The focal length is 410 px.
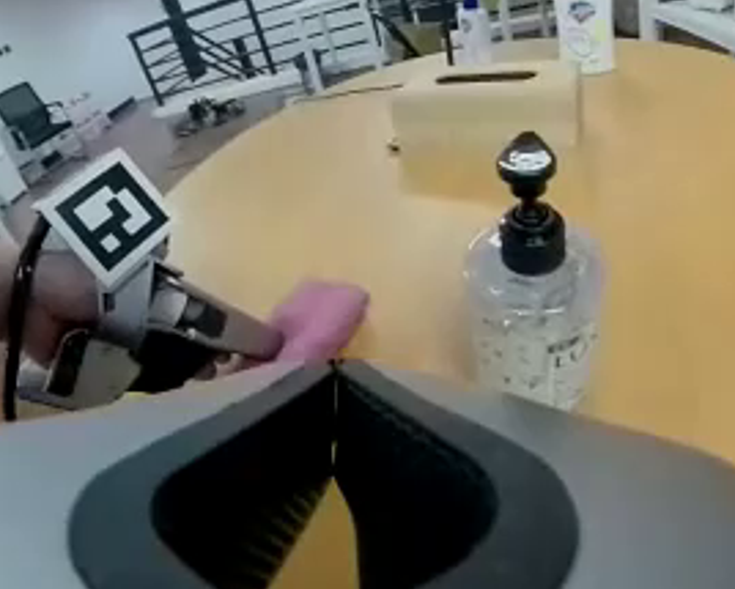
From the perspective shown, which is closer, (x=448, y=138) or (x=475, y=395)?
(x=475, y=395)

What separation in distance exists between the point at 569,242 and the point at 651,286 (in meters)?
0.150

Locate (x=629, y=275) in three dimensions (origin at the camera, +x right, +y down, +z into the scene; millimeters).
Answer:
(204, -5, 303)

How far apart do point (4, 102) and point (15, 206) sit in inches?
40.74

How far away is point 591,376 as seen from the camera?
26.5 centimetres

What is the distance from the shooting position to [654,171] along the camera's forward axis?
0.367 metres

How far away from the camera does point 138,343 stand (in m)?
0.233

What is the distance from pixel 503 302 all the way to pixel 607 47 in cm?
56.7

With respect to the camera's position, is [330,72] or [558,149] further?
[330,72]

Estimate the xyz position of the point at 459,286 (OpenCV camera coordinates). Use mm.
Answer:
(76, -5, 348)

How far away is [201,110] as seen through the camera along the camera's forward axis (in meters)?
3.155

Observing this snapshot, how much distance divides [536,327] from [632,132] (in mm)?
380

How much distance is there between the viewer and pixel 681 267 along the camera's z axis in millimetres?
291

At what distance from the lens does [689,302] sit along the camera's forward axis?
10.65 inches

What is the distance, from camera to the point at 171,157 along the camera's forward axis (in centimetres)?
289.2

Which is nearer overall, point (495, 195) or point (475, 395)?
point (475, 395)

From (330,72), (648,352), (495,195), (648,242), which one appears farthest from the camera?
(330,72)

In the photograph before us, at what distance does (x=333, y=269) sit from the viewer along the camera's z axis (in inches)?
15.89

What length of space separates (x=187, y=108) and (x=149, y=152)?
21.12 inches

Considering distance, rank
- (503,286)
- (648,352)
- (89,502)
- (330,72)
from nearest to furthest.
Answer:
(89,502) → (503,286) → (648,352) → (330,72)

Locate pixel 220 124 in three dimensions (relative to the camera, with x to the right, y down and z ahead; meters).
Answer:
(-1.241, -1.374, 3.111)

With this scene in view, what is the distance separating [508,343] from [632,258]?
0.604 ft

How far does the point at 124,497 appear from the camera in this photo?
5.7 cm
